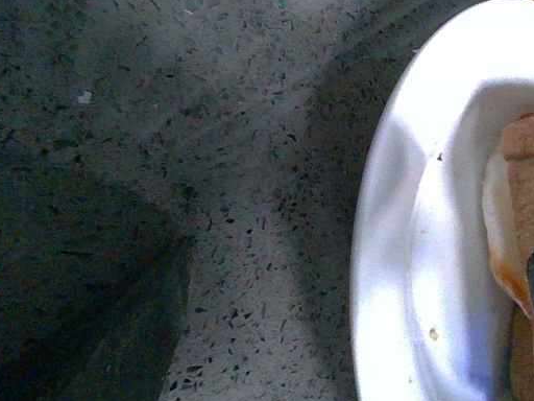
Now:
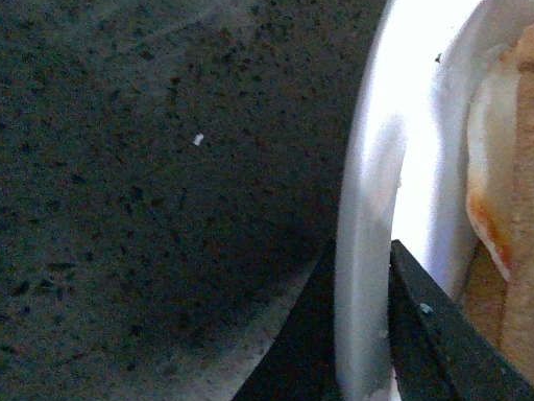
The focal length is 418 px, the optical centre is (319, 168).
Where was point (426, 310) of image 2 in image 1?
on the gripper
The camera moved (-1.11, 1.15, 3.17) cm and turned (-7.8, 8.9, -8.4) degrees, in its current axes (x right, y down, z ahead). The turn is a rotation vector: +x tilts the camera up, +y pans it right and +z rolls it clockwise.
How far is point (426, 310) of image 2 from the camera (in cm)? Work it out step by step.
Match in image 1: it moves with the camera, so can't triangulate
Estimated depth ≈ 7.4 cm
